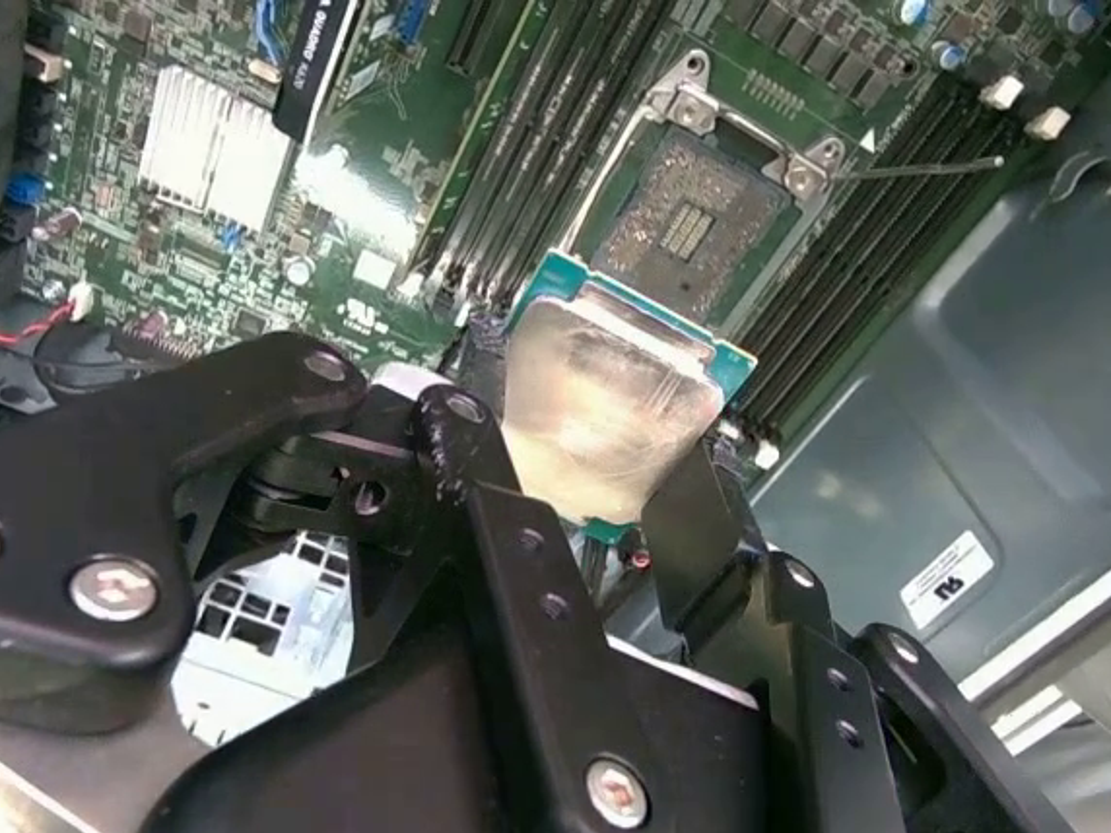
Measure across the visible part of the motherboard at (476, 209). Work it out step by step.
Actual size ≈ 33.4 cm
Edge pixels: (33, 209), (962, 209)
Size in pixels = 962 − 33 = 929 px
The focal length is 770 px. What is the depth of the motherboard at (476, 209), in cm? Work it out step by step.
Distance from the camera = focal length × actual size ÷ size in pixels = 770 × 33.4 ÷ 929 = 27.7 cm
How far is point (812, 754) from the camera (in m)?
0.078
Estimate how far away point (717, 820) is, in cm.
7.3
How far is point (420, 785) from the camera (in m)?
0.062
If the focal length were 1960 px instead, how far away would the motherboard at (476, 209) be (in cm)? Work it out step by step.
Distance from the camera = focal length × actual size ÷ size in pixels = 1960 × 33.4 ÷ 929 = 70.5 cm
